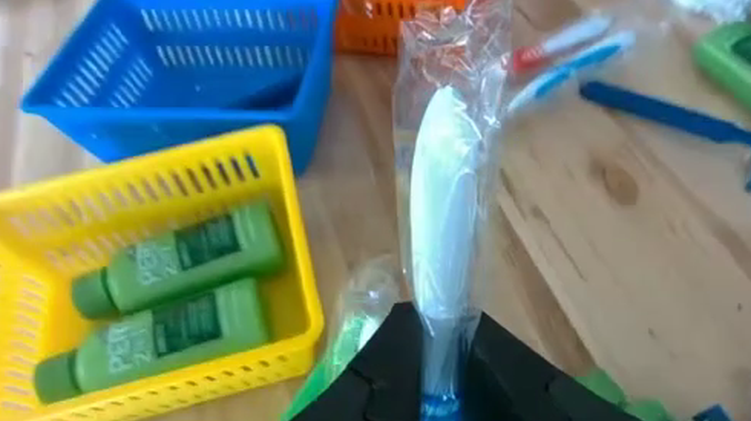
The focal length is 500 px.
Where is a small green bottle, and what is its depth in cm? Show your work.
Pixel: (209, 326)
Edges: (35, 372), (261, 310)
Size in the image = √((261 − 35)² + (372 − 310)²) = 234 px
Physical size ≈ 9.6 cm
Distance = focal length × physical size / size in the image = 500 × 9.6 / 234 = 20.5 cm
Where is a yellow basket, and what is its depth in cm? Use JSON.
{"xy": [28, 234], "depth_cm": 23.0}
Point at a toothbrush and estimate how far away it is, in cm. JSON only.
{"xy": [590, 58], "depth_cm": 30.8}
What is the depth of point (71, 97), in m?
0.272
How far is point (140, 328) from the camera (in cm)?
20.9
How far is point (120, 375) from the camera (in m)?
0.200
